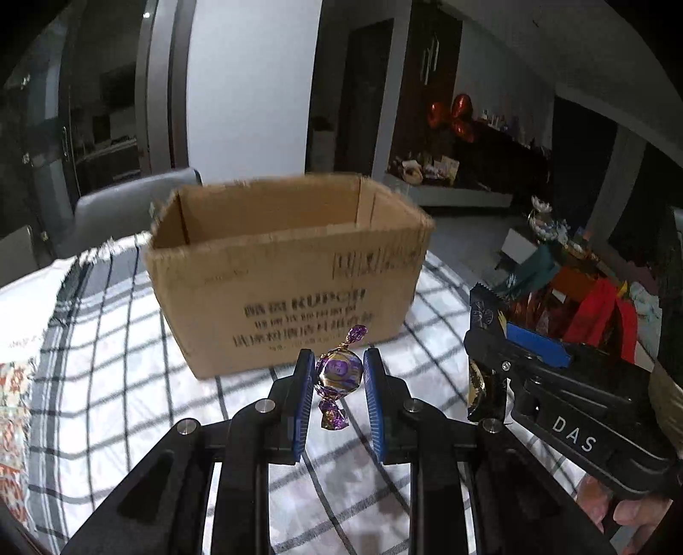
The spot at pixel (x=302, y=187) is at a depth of 11.4 inches.
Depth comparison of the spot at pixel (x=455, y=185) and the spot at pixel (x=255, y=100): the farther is the spot at pixel (x=455, y=185).
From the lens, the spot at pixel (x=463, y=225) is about 99.4 inches away.
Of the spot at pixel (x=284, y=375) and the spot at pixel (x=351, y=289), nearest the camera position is the spot at pixel (x=351, y=289).
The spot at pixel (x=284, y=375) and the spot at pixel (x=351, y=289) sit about 4.7 inches from each other.
